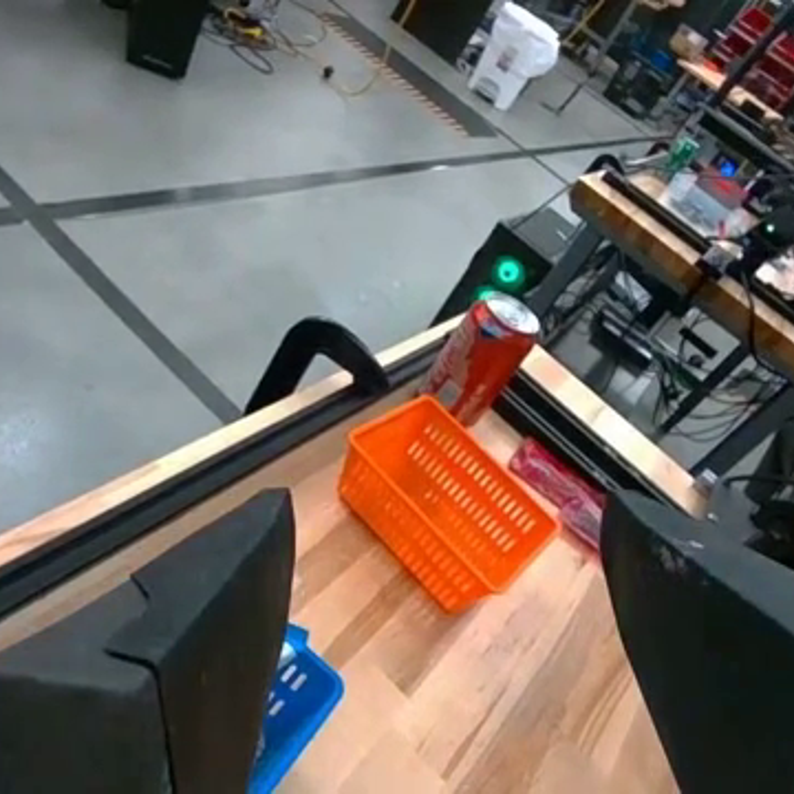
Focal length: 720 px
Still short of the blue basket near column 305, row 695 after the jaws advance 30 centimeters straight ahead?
no

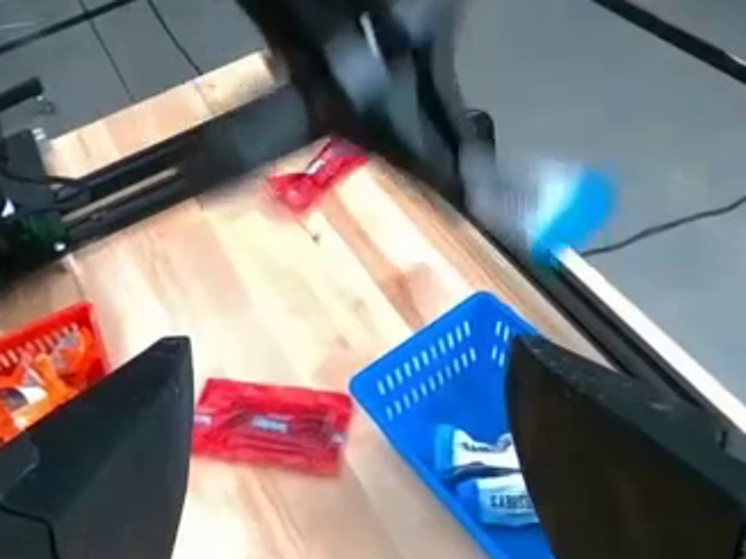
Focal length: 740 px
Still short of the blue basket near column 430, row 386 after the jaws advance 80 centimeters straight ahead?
no

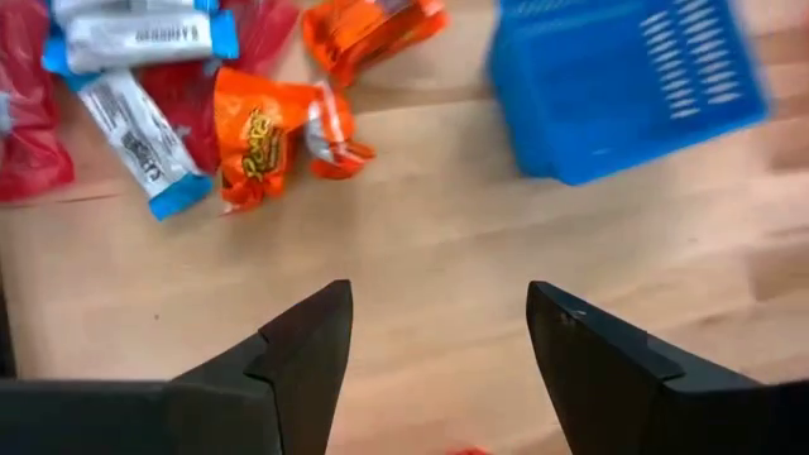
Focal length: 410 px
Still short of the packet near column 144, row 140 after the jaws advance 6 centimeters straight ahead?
yes

